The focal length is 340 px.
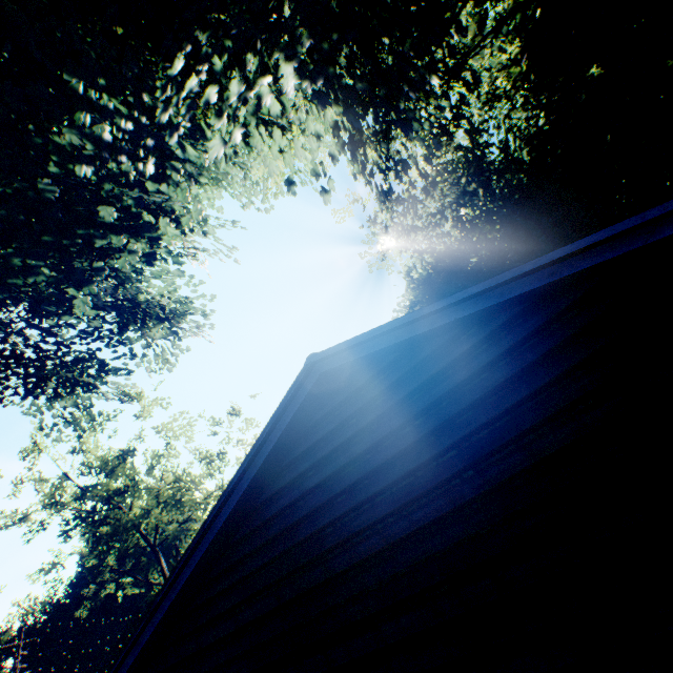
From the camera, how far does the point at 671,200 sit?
90.2 inches

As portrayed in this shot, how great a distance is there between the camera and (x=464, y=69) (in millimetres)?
8430

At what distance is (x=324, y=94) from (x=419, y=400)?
4927 mm

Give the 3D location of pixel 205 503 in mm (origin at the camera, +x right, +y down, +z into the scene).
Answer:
(-7660, 9751, 19688)

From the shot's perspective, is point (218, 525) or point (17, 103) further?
point (17, 103)

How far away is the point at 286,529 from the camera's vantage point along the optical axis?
423cm

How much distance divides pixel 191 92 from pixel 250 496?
20.8 ft

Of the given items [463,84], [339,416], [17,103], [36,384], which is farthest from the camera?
[36,384]

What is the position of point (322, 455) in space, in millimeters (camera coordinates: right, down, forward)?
(-178, 1498, 4223)

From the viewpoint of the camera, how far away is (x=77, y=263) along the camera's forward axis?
16.7m

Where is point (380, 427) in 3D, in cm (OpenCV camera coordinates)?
(50, 104, 384)

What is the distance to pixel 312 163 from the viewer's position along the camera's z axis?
280 inches

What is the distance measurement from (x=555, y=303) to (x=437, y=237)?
1734 cm

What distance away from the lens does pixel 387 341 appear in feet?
11.5

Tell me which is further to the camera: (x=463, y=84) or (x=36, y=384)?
(x=36, y=384)

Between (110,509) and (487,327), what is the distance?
22364mm

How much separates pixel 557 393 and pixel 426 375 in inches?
47.7

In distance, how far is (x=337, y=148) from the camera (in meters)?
8.09

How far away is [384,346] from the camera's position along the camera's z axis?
3496 millimetres

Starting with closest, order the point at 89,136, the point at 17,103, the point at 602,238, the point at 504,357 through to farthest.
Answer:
the point at 602,238 < the point at 504,357 < the point at 17,103 < the point at 89,136

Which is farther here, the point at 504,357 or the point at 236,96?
the point at 236,96

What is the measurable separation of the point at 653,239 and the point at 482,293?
3.82 ft

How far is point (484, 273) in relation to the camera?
1585 centimetres
